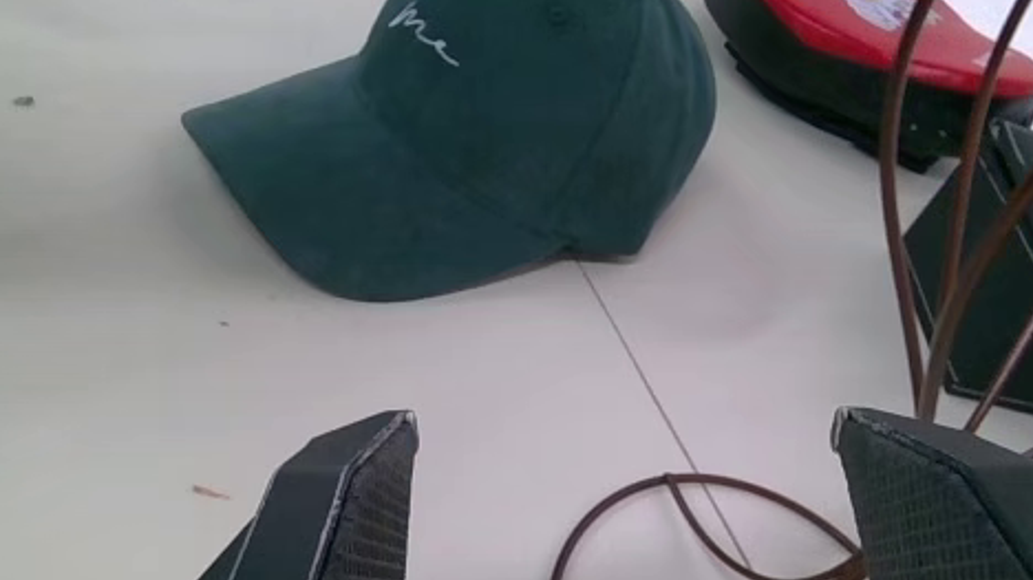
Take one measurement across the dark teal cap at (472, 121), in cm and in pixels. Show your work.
Physical span: about 13.5 cm
Opposite edges: (388, 0), (563, 253)
Span in the image = sqrt((563 - 388)^2 + (253 - 0)^2) = 308 px
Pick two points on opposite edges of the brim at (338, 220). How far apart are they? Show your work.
Physical span: about 7.2 cm
Opposite edges: (295, 270), (405, 144)
Span in the image = sqrt((405 - 295)^2 + (270 - 144)^2) = 167 px
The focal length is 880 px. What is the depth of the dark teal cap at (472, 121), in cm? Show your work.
Depth = focal length * physical span / span in the image = 880 * 13.5 / 308 = 38.6 cm
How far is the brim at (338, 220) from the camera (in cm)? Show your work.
Depth = focal length * physical span / span in the image = 880 * 7.2 / 167 = 37.9 cm
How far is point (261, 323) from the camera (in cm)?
34.8
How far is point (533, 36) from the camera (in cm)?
36.8
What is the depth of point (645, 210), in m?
0.410
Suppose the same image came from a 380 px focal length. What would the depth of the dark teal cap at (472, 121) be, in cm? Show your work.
Depth = focal length * physical span / span in the image = 380 * 13.5 / 308 = 16.7 cm
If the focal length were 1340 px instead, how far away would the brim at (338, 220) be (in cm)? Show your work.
Depth = focal length * physical span / span in the image = 1340 * 7.2 / 167 = 57.8 cm
